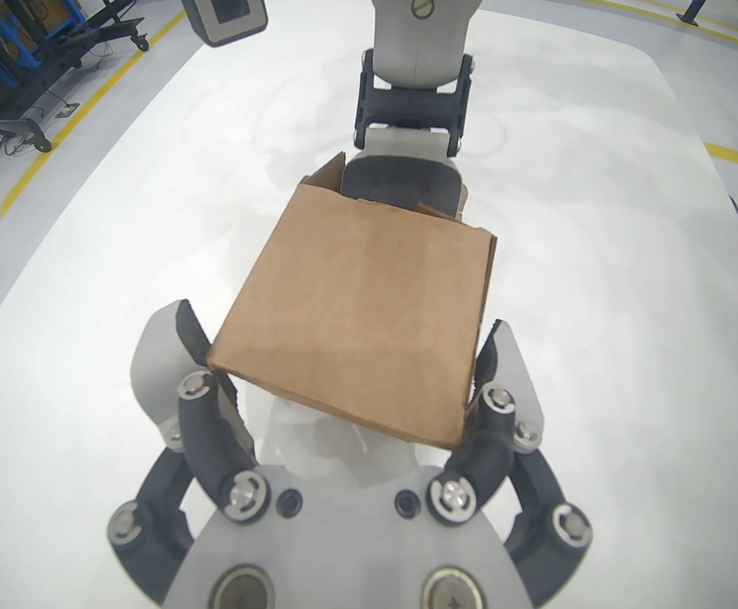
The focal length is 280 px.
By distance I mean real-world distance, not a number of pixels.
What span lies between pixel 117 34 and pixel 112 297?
2.511m

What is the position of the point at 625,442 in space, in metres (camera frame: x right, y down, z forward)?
(0.154, 0.075, 0.144)

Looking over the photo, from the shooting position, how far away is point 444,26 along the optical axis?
10.1cm

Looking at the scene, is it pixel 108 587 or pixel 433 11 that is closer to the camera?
pixel 433 11

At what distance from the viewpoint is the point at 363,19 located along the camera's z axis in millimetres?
335

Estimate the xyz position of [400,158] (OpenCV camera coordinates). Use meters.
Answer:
(0.022, -0.069, 0.125)

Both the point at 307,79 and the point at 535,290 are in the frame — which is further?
the point at 307,79

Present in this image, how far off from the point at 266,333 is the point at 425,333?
0.164 feet

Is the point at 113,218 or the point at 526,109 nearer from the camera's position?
the point at 113,218

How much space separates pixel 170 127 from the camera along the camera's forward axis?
0.846ft

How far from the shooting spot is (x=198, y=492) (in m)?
0.139

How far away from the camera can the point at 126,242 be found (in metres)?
0.204

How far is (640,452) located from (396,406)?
0.558ft

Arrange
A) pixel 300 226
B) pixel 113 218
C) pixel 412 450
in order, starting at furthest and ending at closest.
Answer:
1. pixel 113 218
2. pixel 412 450
3. pixel 300 226

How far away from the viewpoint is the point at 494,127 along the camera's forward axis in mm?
249

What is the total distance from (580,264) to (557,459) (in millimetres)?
134

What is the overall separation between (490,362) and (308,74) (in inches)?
13.56

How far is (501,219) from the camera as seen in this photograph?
8.15 inches

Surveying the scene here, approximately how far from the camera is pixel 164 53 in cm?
156.9

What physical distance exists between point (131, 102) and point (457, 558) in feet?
6.951

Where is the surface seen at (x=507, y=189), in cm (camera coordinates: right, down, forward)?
(12.6, -9.7, 21.9)

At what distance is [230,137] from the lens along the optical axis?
0.816 ft

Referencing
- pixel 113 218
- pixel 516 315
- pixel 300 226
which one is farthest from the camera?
pixel 113 218
